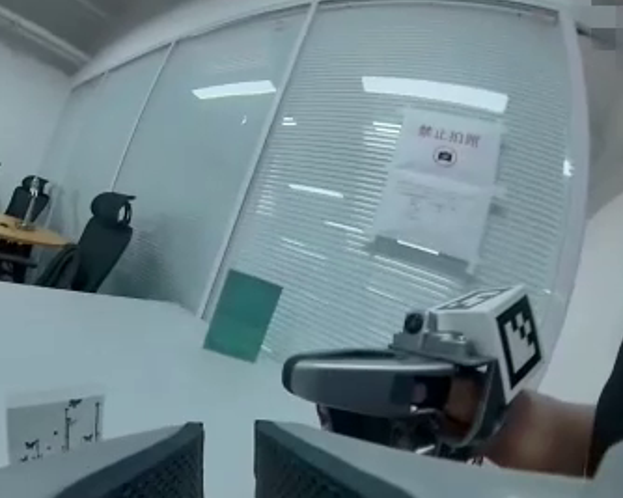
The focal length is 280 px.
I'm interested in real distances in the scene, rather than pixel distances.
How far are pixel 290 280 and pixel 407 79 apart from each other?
2.924 feet

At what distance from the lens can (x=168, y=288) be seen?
3.994ft

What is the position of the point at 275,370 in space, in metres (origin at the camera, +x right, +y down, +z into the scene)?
(-0.103, 0.380, 0.830)

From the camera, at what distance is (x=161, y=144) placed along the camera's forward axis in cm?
149.0

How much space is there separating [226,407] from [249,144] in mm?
1093

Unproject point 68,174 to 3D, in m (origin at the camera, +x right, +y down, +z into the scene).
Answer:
(-2.188, -0.785, 1.979)

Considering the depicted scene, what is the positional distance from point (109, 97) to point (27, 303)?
237.9 cm

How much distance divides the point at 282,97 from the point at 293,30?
1.540 ft

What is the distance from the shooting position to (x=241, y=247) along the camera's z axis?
1121 mm

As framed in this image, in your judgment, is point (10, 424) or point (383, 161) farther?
point (383, 161)

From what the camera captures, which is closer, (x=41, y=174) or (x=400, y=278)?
(x=400, y=278)

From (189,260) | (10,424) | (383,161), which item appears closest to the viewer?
(10,424)

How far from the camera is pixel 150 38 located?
1962 mm

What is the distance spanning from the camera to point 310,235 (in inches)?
40.63

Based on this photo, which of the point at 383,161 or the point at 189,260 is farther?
the point at 189,260

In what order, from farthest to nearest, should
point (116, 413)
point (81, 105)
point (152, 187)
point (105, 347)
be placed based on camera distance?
point (81, 105) > point (152, 187) > point (105, 347) > point (116, 413)

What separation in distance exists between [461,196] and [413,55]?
0.630 meters

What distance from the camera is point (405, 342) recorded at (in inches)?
8.89

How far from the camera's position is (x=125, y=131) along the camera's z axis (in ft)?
5.556

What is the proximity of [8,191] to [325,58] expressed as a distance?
12.232 ft

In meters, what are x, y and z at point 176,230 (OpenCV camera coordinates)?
(-0.658, -0.105, 1.283)

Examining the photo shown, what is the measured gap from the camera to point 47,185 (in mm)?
2155

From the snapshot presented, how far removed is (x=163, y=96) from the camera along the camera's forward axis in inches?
63.53
